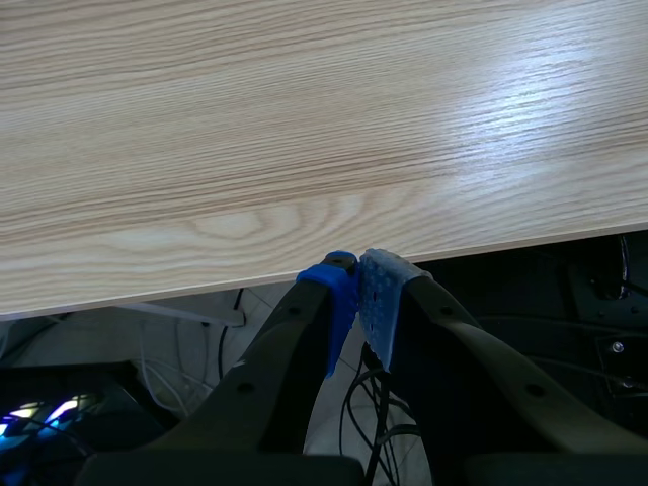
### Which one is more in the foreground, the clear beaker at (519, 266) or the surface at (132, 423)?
No clear beaker in this image.

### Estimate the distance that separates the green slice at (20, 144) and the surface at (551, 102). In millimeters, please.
Green slice not visible.

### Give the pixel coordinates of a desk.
(303, 120)

